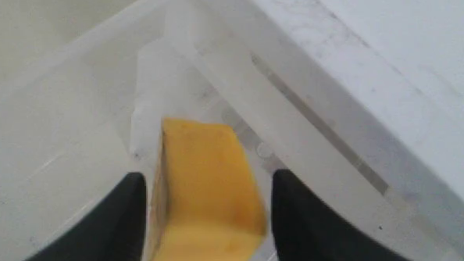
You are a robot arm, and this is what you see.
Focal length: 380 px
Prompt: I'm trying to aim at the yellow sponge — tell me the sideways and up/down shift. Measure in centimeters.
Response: Left by 0.3 cm, then down by 0.9 cm

